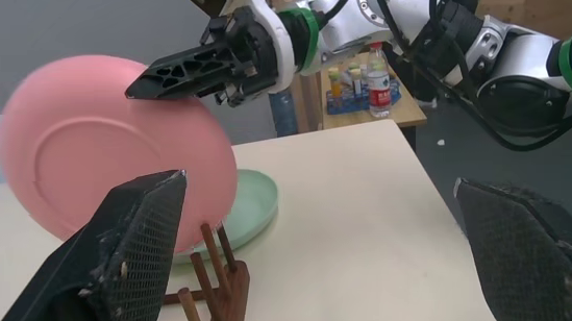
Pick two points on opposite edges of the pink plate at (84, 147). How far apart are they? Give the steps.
Actual size ≈ 16.0 cm
Endpoints: (0, 138), (235, 164)
Apparent size = √((235 - 0)² + (164 - 138)²) = 236 px
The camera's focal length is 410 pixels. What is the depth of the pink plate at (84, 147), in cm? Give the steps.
Distance = focal length · actual size / apparent size = 410 · 16.0 / 236 = 27.8 cm
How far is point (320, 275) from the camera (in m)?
0.388
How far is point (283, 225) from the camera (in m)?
0.469
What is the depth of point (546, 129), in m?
0.325
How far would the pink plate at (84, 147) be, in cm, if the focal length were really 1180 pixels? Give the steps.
Distance = focal length · actual size / apparent size = 1180 · 16.0 / 236 = 80.0 cm
